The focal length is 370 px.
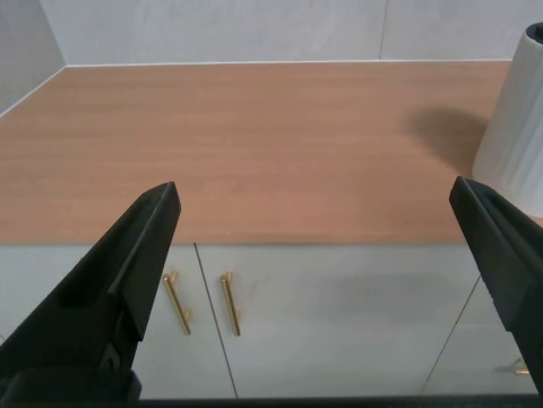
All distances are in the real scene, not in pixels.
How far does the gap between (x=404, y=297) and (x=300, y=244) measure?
210mm

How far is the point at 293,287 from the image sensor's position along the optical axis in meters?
0.54

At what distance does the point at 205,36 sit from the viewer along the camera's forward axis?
0.88 meters

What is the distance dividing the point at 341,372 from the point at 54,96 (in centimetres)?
83.3

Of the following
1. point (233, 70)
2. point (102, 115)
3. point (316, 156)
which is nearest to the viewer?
point (316, 156)

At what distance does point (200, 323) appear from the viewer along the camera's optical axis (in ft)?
2.06

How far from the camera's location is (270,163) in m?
0.56

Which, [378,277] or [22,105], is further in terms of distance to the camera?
[22,105]

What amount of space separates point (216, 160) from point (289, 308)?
259 millimetres

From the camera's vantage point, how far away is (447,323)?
0.61m

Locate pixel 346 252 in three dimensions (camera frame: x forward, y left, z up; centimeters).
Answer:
(48.1, -9.9, -6.3)

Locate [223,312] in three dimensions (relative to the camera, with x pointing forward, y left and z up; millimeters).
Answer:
(599, 77, -174)

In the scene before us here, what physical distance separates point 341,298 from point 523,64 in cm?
38.6

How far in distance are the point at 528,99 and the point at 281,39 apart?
61.1 centimetres

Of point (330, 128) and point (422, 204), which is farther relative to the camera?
point (330, 128)

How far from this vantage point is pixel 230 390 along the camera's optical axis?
33.02 inches

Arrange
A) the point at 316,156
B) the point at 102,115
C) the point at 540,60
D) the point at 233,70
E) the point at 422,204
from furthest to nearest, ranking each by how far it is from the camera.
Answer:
the point at 233,70, the point at 102,115, the point at 316,156, the point at 422,204, the point at 540,60

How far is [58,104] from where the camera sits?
2.512ft

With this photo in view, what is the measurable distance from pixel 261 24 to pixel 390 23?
0.30 m

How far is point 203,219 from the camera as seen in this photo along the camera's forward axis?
0.47 meters

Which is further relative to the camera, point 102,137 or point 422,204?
point 102,137

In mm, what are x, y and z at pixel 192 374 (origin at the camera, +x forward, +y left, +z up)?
(781, 166, -359)

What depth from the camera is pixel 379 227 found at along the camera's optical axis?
44.7 centimetres
